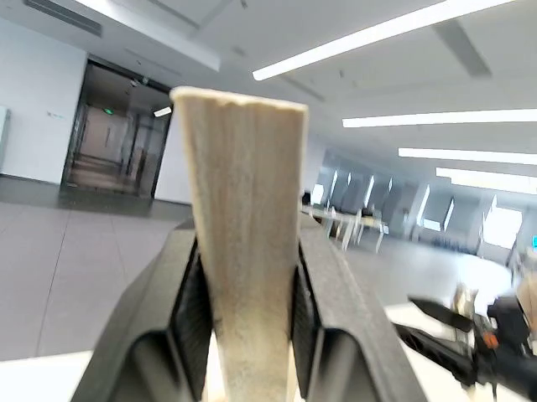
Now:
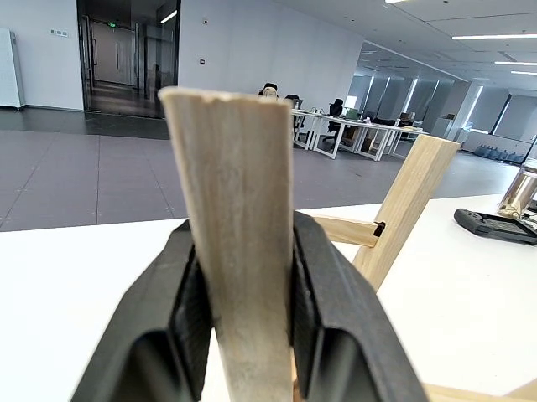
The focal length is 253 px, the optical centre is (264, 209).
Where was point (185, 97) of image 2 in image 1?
on the gripper
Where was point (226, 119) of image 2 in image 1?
moved
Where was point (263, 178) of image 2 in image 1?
moved
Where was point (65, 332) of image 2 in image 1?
out of view
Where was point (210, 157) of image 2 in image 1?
moved
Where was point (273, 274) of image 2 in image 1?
moved
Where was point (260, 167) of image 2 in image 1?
moved
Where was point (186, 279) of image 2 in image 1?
on the gripper
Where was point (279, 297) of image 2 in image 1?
moved
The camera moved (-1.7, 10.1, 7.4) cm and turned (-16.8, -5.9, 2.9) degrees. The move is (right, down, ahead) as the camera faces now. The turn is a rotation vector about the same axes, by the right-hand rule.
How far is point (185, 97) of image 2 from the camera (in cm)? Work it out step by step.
Same point in image 1: it moves with the camera, so can't triangulate
Depth ≈ 5.3 cm
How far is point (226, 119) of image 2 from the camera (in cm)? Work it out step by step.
Same point in image 1: it moved, so can't triangulate
Depth ≈ 5.4 cm
